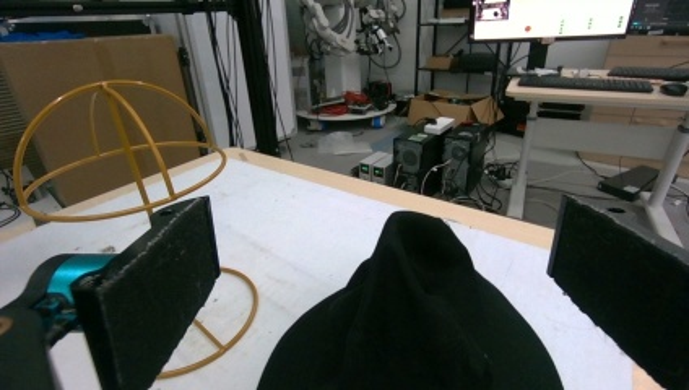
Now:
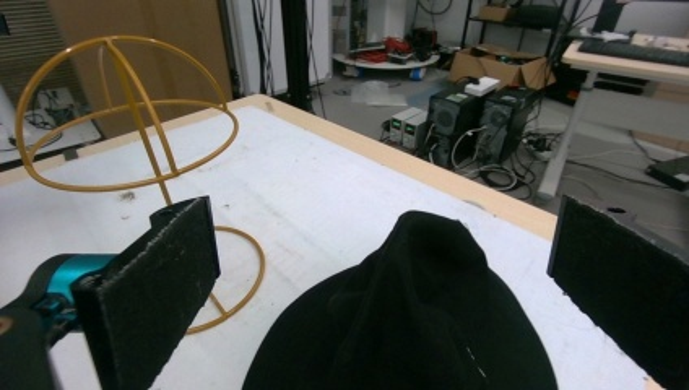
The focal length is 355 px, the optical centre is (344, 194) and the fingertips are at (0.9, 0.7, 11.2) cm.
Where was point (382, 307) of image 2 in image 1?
[384, 290]
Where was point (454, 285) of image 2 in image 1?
[444, 279]
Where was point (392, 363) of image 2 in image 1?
[401, 341]
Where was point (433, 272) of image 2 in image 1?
[423, 268]
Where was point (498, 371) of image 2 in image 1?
[498, 355]
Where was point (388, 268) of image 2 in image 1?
[385, 255]
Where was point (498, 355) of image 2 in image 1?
[496, 343]
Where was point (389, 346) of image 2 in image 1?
[395, 326]
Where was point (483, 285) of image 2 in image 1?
[471, 281]
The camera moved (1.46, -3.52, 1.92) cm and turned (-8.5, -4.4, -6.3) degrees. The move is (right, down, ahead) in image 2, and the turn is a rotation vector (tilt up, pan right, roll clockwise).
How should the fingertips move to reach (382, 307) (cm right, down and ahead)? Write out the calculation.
In image 1: (384, 290)
Lens distortion: small
Corrected for the turn = (384, 290) rotated by (8.5, 4.4, 6.3) degrees = (403, 241)
Shift in y = 241 - 307 = -66 px
Pixels from centre = 241 - 194 = 47 px
Depth = (focal length * move down - pixels from centre * move ahead) / shift = (355 * (-3.52) - 47 * 1.92) / (-66) = (-1249.6 - 90.24) / (-66) = -1339.84 / (-66) = 20.3 cm
Right of the camera = (x - centre x) * depth / focal length = (382 - 344) * 20.3 / 355 = 2.2 cm
Down from the camera = (y - centre y) * depth / focal length = (307 - 194) * 20.3 / 355 = 6.5 cm
Offset = (right, down, depth) - fingertips = (2.2, 6.5, 20.3) - (0.9, 0.7, 11.2) = (1.3, 5.8, 9.1) cm
Between the fingers? no
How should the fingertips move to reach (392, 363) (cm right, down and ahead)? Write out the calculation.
In image 1: (401, 341)
Lens distortion: small
Corrected for the turn = (401, 341) rotated by (8.5, 4.4, 6.3) degrees = (413, 291)
Shift in y = 291 - 363 = -72 px
Pixels from centre = 291 - 194 = 97 px
Depth = (focal length * move down - pixels from centre * move ahead) / shift = (355 * (-3.52) - 97 * 1.92) / (-72) = (-1249.6 - 186.24) / (-72) = -1435.84 / (-72) = 19.9 cm
Right of the camera = (x - centre x) * depth / focal length = (392 - 344) * 19.9 / 355 = 2.7 cm
Down from the camera = (y - centre y) * depth / focal length = (363 - 194) * 19.9 / 355 = 9.5 cm
Offset = (right, down, depth) - fingertips = (2.7, 9.5, 19.9) - (0.9, 0.7, 11.2) = (1.8, 8.8, 8.7) cm
Between the fingers? no
